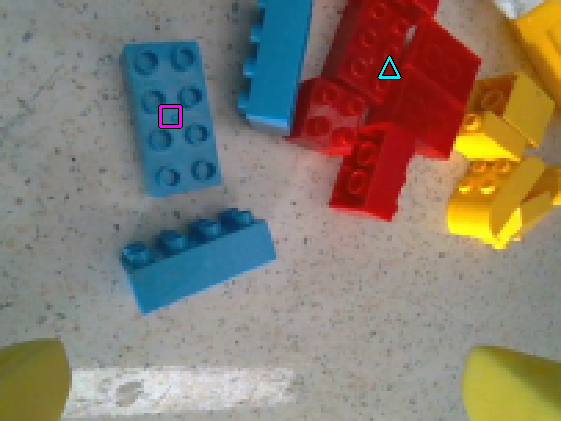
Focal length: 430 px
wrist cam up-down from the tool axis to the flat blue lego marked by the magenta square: 0.025 meters up
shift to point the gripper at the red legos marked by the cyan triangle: 0.064 meters to the right, 0.038 meters up
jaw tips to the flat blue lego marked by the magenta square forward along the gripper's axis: 0.111 meters
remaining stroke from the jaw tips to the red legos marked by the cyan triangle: 0.166 meters
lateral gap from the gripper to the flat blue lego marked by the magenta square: 0.041 meters to the left
